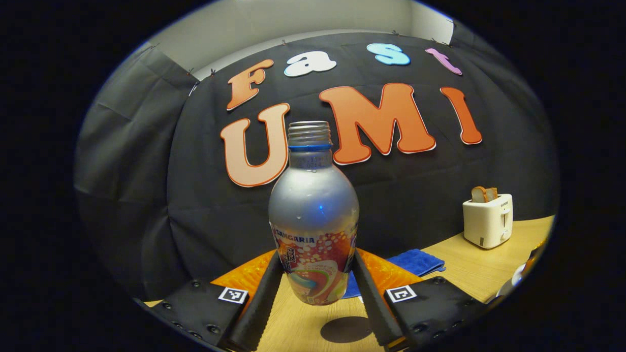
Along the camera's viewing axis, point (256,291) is 2.8 inches out.
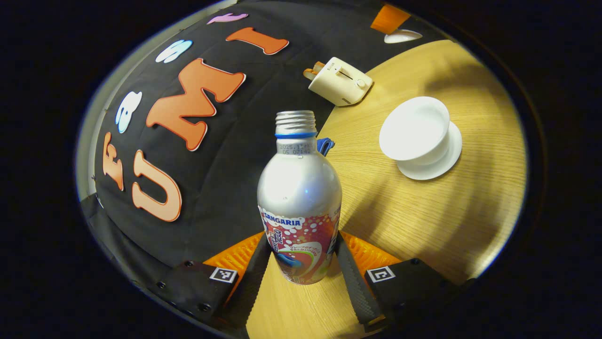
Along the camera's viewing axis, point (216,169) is 18.5 inches out.
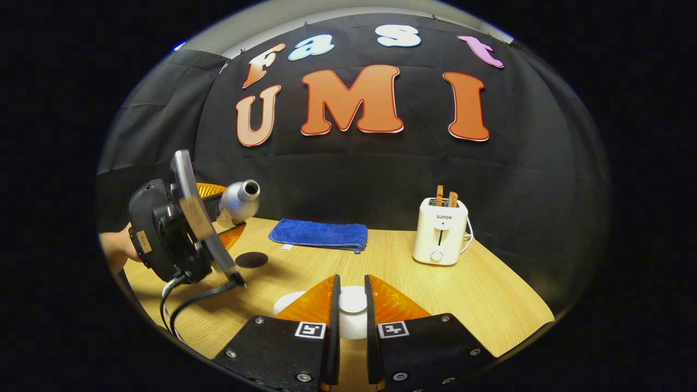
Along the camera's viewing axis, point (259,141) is 25.7 inches out.
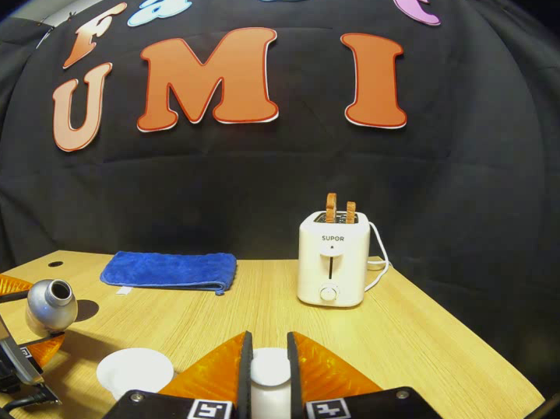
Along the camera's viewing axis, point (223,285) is 19.2 inches out.
